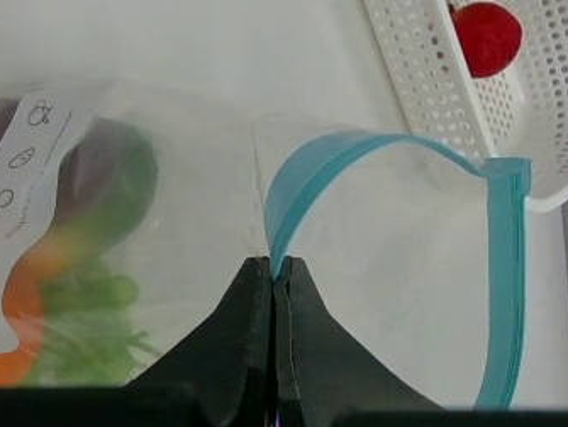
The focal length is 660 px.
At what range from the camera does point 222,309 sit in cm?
11.1

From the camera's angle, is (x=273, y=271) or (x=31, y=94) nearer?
(x=273, y=271)

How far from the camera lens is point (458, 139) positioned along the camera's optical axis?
20.49 inches

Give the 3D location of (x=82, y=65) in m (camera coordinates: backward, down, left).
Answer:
(-0.380, -0.087, 0.118)

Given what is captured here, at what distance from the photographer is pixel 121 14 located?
400 millimetres

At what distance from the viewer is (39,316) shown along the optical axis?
31.7 cm

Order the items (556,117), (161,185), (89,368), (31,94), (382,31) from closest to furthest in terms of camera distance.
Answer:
(89,368) → (31,94) → (161,185) → (382,31) → (556,117)

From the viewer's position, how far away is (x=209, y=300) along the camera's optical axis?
1.333ft

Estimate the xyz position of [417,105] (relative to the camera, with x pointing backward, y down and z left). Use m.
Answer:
(-0.540, -0.088, -0.109)

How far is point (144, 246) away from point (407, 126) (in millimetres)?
278

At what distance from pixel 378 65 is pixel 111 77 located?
0.811 ft

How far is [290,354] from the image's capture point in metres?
0.09

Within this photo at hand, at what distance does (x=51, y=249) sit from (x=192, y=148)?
0.416 feet

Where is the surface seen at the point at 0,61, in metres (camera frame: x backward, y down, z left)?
(-0.350, -0.082, 0.153)

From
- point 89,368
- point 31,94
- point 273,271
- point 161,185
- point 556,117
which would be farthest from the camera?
point 556,117

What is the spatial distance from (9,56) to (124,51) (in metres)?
0.07

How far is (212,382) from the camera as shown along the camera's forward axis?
8.1cm

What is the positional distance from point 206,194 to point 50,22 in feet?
0.45

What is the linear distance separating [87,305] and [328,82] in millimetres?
265

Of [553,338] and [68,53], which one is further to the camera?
[553,338]

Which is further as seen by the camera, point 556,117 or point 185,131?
point 556,117

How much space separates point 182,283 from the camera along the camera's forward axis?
0.40 meters

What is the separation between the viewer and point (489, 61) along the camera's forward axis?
1.842ft
